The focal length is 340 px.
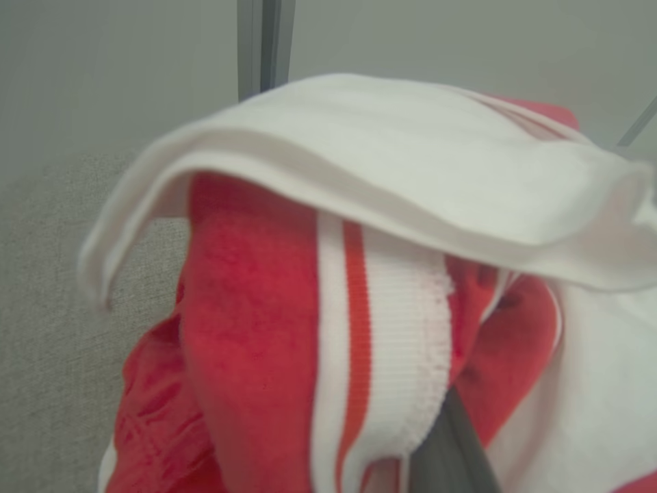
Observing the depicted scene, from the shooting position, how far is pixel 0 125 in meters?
0.440

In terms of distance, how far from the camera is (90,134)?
1.578 ft

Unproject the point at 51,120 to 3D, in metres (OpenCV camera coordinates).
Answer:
(-0.337, -0.153, 0.455)

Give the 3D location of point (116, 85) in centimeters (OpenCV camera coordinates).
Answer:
(-25.6, -19.5, 45.0)

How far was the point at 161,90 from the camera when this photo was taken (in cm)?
46.9

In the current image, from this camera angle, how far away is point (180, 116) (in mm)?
499

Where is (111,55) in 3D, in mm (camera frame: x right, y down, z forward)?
(-248, -219, 427)

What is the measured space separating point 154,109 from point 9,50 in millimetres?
145

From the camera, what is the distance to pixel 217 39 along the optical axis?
0.446m

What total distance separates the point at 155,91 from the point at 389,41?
0.326 metres

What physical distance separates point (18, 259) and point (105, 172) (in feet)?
0.210

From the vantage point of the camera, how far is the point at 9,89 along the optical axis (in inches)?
16.44

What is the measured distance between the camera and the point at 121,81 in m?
0.450

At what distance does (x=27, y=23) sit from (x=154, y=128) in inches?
6.13

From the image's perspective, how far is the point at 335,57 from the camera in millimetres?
498

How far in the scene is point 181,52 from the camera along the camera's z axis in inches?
17.54

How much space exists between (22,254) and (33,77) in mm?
357
